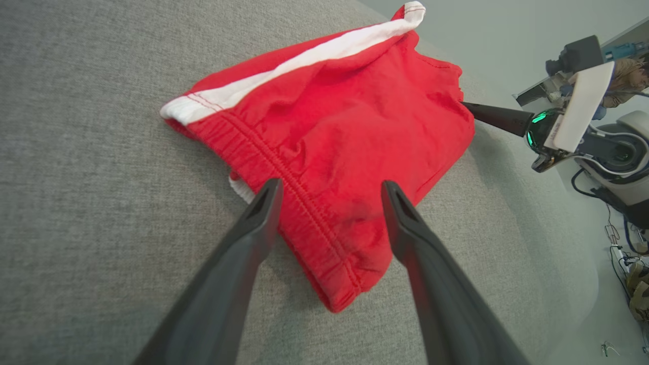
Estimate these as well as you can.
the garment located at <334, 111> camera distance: 6.8 inches
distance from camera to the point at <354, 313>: 5.4 inches
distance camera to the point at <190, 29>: 5.8 inches
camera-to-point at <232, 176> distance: 4.9 inches
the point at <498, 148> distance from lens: 12.8 inches
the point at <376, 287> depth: 5.9 inches
